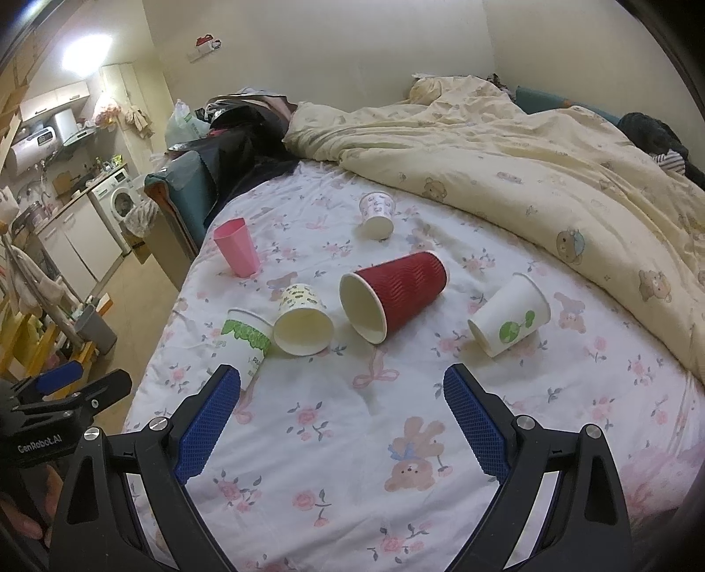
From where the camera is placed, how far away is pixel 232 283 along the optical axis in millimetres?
462

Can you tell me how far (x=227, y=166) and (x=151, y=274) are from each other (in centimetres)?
137.1

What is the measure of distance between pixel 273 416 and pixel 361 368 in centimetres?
11.4

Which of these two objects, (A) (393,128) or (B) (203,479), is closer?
(B) (203,479)

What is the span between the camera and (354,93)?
1277 millimetres

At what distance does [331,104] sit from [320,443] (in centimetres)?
166.9

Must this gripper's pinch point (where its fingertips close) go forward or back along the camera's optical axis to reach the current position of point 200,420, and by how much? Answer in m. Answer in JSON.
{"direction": "back", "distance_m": 0.051}

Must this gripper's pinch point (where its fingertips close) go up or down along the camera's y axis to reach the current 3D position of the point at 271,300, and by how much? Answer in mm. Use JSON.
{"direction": "up", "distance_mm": 25}

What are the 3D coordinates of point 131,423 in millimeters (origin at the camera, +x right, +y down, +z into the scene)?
(-281, 175, 250)

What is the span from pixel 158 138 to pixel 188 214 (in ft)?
9.803

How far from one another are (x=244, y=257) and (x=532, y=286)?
43.1 centimetres

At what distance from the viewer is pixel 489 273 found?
344 mm

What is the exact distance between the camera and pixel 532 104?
32.62 inches

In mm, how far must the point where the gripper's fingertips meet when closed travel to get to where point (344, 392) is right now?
170

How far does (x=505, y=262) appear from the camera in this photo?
0.344 m

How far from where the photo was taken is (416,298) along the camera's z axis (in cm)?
30.4

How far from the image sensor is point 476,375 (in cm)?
25.9

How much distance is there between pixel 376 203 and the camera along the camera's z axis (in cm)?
46.4

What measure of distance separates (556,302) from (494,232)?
17.4cm

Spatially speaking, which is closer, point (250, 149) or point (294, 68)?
point (250, 149)

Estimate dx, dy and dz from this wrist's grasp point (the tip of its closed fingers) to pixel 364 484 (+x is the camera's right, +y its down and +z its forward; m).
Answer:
(0.020, 0.139, 0.074)

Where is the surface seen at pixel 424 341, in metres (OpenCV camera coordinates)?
(0.099, 0.058, 0.307)

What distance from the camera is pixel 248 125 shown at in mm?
960

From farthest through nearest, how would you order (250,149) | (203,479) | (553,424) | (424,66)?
(424,66), (250,149), (203,479), (553,424)

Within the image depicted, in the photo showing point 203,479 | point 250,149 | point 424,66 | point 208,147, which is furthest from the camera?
point 424,66

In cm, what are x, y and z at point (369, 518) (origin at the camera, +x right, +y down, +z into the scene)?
(2.4, 19.3, 17.1)

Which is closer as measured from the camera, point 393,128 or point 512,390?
point 512,390
